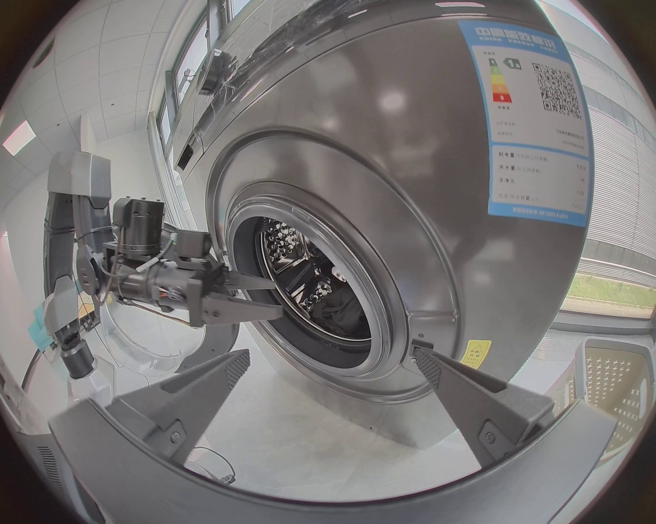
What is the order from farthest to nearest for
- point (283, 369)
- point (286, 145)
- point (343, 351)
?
point (283, 369)
point (343, 351)
point (286, 145)

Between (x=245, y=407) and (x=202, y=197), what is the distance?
0.704 metres

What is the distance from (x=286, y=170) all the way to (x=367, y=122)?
8.2 centimetres

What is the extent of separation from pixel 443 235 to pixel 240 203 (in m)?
0.227

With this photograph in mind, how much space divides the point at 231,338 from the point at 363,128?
0.493 m

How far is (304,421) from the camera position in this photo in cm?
44.7

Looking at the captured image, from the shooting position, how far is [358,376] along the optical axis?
0.255 metres

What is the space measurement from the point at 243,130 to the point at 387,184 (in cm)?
15.2

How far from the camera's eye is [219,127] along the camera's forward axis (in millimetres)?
155

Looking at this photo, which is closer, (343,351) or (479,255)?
(479,255)

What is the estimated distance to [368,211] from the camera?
120 mm

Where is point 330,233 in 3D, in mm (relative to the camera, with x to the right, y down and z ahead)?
(2, -24, 153)

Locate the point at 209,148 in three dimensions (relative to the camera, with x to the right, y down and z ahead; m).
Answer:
(-0.160, -0.153, 0.187)

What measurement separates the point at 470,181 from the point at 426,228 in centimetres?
3.8

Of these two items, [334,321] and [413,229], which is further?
[334,321]

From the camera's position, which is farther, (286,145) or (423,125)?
(286,145)

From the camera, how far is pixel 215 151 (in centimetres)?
18.3

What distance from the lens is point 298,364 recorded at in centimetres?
39.7

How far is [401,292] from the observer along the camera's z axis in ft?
0.453

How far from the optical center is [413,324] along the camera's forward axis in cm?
14.6

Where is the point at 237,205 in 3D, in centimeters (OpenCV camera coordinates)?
(-12.2, -7.6, 22.0)

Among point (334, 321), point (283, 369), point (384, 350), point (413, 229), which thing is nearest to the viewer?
point (413, 229)

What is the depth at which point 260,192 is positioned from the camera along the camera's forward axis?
0.180 meters
